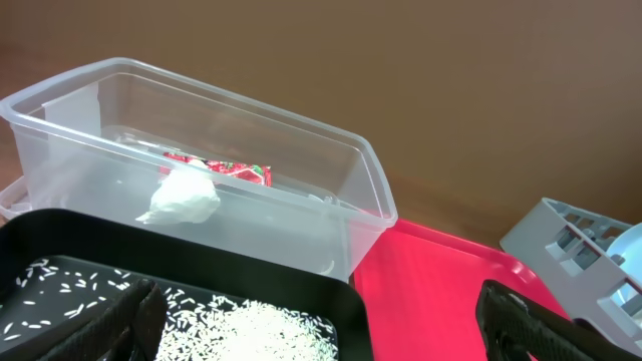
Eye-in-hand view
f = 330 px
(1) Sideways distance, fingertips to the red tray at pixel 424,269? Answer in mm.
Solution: Estimate: 130mm right.
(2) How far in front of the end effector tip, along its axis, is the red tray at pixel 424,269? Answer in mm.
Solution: 250mm ahead.
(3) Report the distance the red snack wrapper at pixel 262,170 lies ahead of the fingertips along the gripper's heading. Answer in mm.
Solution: About 320mm.
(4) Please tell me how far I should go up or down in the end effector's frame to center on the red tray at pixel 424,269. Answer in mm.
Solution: Go 208mm down.
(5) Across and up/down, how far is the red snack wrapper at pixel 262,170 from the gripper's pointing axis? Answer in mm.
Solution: Move 78mm left and 104mm down.
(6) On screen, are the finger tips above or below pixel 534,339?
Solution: The finger tips appear above pixel 534,339 in the 2D image.
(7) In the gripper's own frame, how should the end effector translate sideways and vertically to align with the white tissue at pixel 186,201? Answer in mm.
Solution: The gripper should go 107mm left and 55mm down.
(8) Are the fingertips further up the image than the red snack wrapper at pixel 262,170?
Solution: No.
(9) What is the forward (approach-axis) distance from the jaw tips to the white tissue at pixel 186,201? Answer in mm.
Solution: Approx. 153mm.
